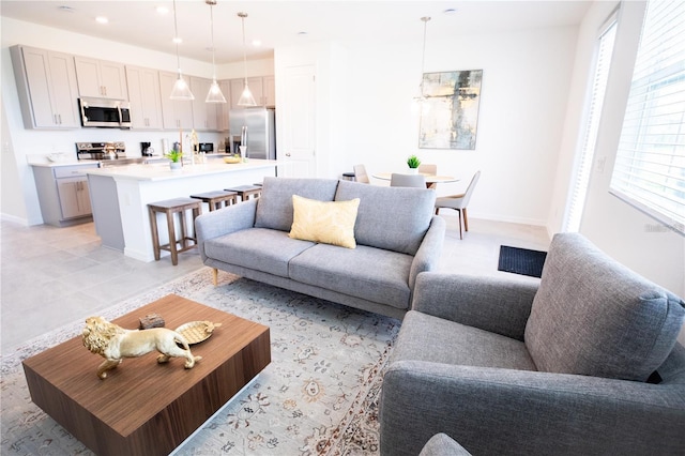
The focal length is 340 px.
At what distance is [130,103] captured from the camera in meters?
5.68

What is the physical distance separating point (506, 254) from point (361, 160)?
323cm

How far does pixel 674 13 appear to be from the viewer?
67.7 inches

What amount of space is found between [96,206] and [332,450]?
12.6 feet

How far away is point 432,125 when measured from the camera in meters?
5.54

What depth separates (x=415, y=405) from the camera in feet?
3.18

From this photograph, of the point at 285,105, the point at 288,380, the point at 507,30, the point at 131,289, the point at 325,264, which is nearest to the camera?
the point at 288,380

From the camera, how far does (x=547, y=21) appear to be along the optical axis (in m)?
4.45

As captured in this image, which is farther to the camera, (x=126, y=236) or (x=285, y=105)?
(x=285, y=105)

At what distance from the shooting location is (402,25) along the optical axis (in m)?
4.68

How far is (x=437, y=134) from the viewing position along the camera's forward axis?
18.2ft

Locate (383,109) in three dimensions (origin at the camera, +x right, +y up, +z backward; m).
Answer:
(0.71, 2.05, -5.86)

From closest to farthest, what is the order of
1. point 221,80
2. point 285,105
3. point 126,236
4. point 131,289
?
point 131,289, point 126,236, point 285,105, point 221,80

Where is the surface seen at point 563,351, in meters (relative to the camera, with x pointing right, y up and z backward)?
(0.71, -0.40, -1.09)

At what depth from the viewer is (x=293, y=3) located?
394cm

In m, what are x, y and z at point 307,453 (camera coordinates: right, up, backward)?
(-0.15, -0.94, -1.42)

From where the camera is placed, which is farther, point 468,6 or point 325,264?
point 468,6

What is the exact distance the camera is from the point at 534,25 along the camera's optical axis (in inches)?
181

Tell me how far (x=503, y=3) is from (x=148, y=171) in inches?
173

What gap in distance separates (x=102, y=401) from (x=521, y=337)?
1.71m

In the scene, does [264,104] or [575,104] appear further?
[264,104]

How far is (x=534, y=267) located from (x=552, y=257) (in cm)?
242

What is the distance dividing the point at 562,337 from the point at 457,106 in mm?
4893
